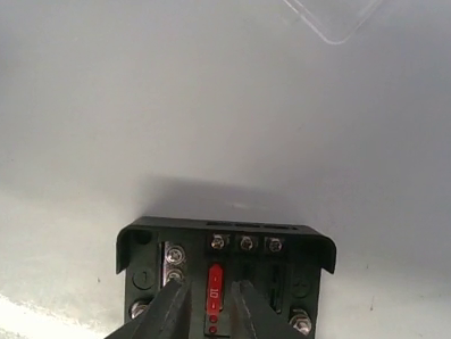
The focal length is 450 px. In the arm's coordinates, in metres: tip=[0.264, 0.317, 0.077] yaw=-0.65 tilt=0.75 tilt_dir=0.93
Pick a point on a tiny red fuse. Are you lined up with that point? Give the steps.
Tiny red fuse: at (216, 271)
Where the gripper would land if lowered vertically: (205, 267)
Gap right in the image ≈ 0.004 m
Gap up in the image ≈ -0.001 m
Image right, in the arm's axes = (cos(yaw), sin(yaw)) = (cos(-0.65), sin(-0.65)) = (0.796, -0.605)
Image up, in the arm's axes = (-sin(yaw), cos(yaw)) = (0.605, 0.796)
Move = gap right · image right + gap up · image up = 0.004 · (0.796, -0.605) + (-0.001) · (0.605, 0.796) = (0.003, -0.003) m
Goal = tip + move = (0.264, 0.317) + (0.003, -0.003) = (0.267, 0.314) m
Length of the move = √(0.003² + (-0.003)²) = 0.004 m
Lined up (within 0.02 m)? 0.004 < 0.02, so yes
